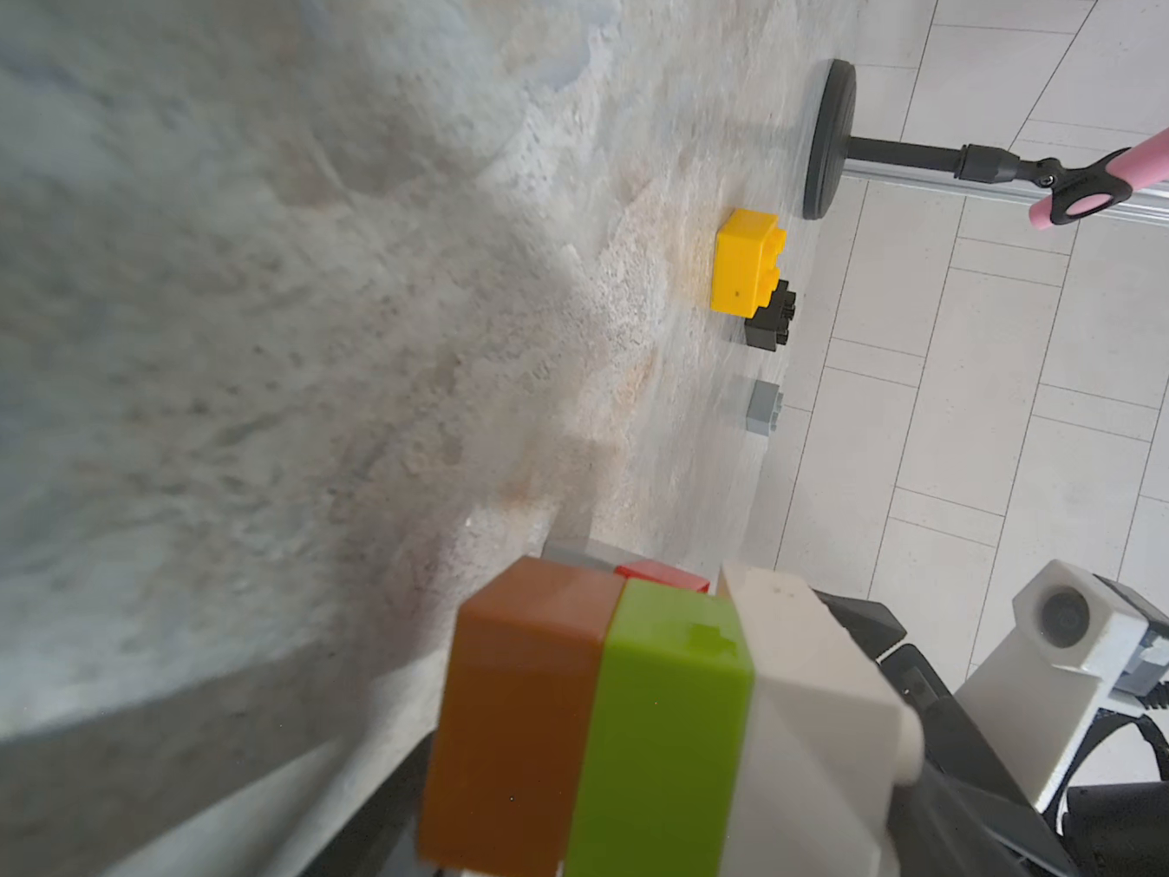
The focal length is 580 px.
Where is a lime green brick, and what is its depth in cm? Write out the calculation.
Position in the image: (675, 676)
Opposite edges: (588, 737), (738, 764)
Apparent size = √((738 − 588)² + (764 − 737)²) = 152 px
Actual size ≈ 1.7 cm
Distance = focal length × actual size ÷ apparent size = 580 × 1.7 ÷ 152 = 6.5 cm
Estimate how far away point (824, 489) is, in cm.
76.9
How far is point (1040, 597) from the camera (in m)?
0.249
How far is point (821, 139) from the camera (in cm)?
41.5
